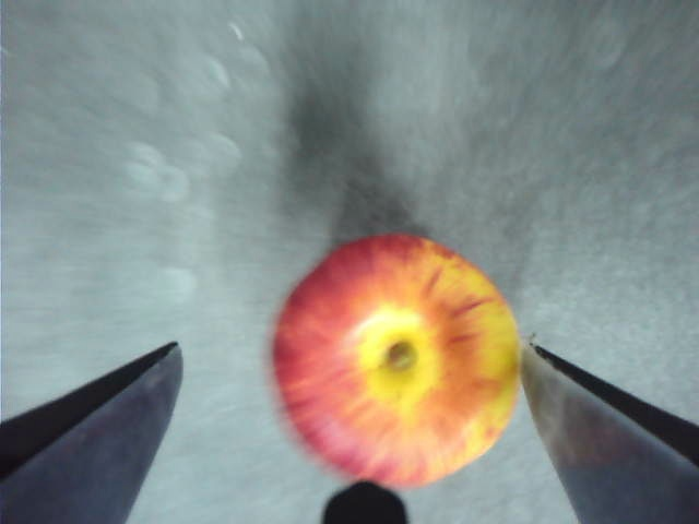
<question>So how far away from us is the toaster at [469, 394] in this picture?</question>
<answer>The camera can't see the toaster from here.</answer>
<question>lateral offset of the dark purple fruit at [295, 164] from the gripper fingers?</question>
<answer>I can't tell, because I don't see any dark purple fruit.</answer>
